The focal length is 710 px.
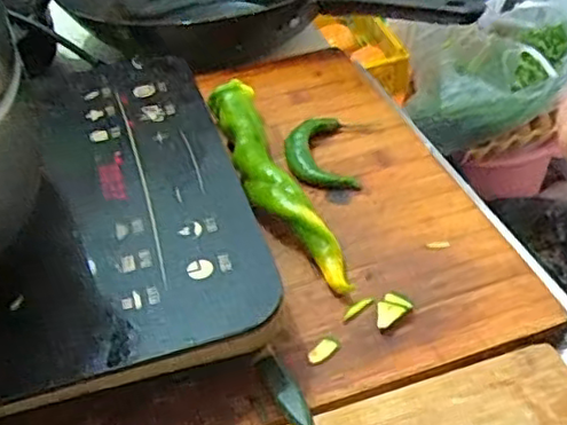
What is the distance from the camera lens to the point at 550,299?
16.72 inches

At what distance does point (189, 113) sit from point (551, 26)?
1088 mm

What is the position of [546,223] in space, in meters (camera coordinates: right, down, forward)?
(0.513, 0.022, 1.391)

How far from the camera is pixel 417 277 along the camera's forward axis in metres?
0.441

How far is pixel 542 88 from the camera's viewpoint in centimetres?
118.4

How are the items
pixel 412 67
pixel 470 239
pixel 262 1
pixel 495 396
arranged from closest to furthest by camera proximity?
pixel 495 396 → pixel 470 239 → pixel 262 1 → pixel 412 67

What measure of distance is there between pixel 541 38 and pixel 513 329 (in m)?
1.116

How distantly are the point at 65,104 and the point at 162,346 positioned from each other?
24.7 cm

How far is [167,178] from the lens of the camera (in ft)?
1.466

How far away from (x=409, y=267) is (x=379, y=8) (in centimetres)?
25.2

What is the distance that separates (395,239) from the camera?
470 mm

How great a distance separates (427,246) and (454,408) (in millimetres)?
124

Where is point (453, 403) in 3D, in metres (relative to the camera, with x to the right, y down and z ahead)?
(0.087, 0.098, 0.369)

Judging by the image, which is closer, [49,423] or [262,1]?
[49,423]

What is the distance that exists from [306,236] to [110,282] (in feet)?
0.426

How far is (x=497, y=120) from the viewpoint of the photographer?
123.7cm

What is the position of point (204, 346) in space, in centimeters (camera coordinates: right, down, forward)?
(-3.9, 6.6, 35.2)

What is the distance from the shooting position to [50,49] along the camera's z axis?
65.1 centimetres

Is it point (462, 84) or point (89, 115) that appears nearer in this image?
point (89, 115)

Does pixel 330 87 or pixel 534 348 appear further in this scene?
pixel 330 87

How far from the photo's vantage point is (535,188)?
5.169 ft

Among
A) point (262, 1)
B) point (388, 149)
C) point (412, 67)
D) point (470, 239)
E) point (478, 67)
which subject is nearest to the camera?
point (470, 239)

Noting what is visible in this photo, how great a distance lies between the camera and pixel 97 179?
0.456 metres
